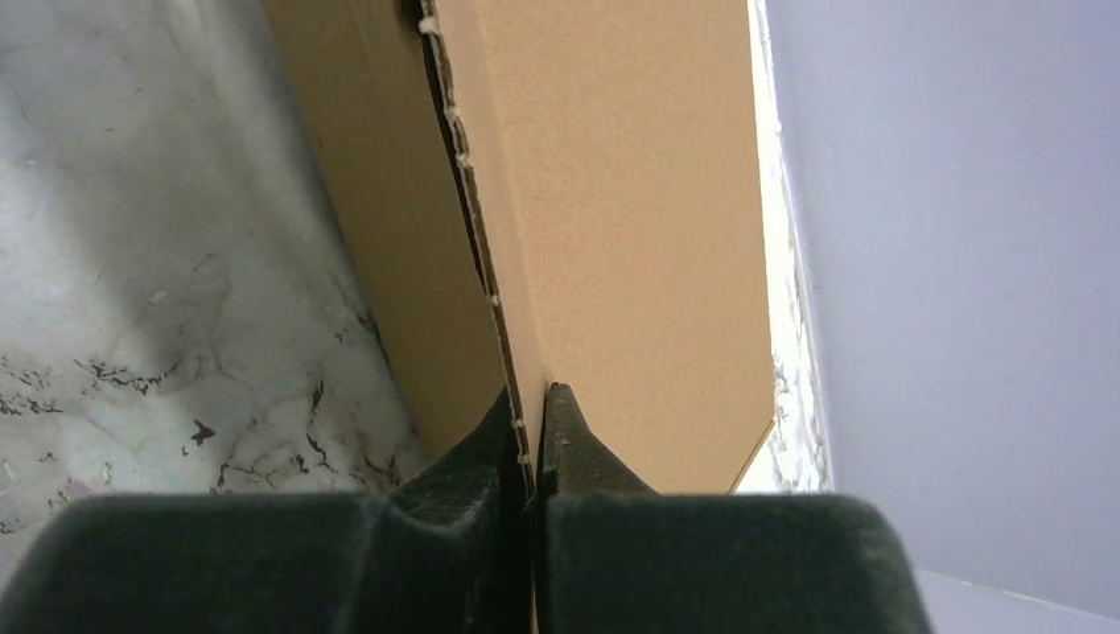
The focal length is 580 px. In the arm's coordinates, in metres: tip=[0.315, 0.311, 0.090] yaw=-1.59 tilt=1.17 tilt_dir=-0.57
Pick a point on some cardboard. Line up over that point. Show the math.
Cardboard: pixel (581, 139)
Spot straight below the gripper: (438, 385)
Error right in the image ≈ 0.028 m
Error up in the image ≈ 0.076 m
Image right, in the arm's axes = (cos(yaw), sin(yaw)) = (cos(-1.59), sin(-1.59)) = (-0.019, -1.000)
Image up, in the arm's axes = (-sin(yaw), cos(yaw)) = (1.000, -0.019)
Move = error right · image right + error up · image up = 0.028 · (-0.019, -1.000) + 0.076 · (1.000, -0.019) = (0.075, -0.029) m
Goal = tip + move = (0.315, 0.311) + (0.075, -0.029) = (0.390, 0.282) m
Length of the move = √(0.075² + (-0.029)²) = 0.080 m
Already lined up (within 0.02 m)? 0.080 ≥ 0.02, so no
